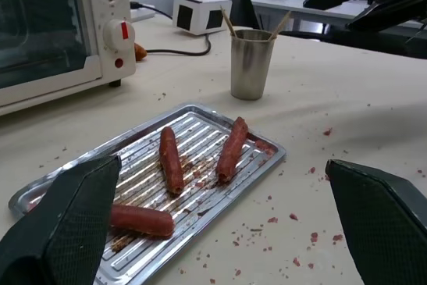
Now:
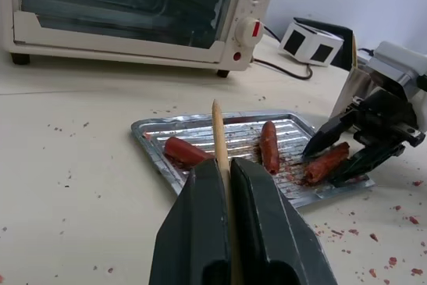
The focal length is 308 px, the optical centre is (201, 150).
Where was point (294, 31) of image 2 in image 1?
[180, 6]
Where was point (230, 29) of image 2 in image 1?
[97, 39]
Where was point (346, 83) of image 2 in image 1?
[233, 53]
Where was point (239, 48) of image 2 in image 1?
[116, 54]
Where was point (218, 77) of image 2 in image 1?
[112, 88]
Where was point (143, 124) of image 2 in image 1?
[23, 194]
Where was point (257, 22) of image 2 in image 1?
[123, 22]
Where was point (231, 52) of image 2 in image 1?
[110, 62]
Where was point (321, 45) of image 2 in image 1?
[211, 12]
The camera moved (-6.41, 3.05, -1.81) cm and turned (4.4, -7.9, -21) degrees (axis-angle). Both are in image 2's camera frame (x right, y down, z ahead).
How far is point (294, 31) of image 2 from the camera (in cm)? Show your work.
In image 1: (180, 6)
Lens distortion: small
Corrected for the turn = (180, 6) rotated by (-4.4, 7.9, 21) degrees = (269, 42)
Disparity in x = 269 − 294 = -25 px
Pixels from centre = 269 − 201 = 68 px
Depth = (focal length × move right − pixels from centre × move ahead) / disparity = (308 × (-6.41) − 68 × (-1.81)) / (-25) = (-1974.28 − (-123.08)) / (-25) = -1851.2 / (-25) = 74.0 cm
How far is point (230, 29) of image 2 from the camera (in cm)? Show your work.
In image 1: (97, 39)
Lens distortion: small
Corrected for the turn = (97, 39) rotated by (-4.4, 7.9, 21) degrees = (183, 47)
Disparity in x = 183 − 230 = -47 px
Pixels from centre = 183 − 201 = -18 px
Depth = (focal length × move right − pixels from centre × move ahead) / disparity = (308 × (-6.41) − (-18) × (-1.81)) / (-47) = (-1974.28 − 32.58) / (-47) = -2006.86 / (-47) = 42.7 cm
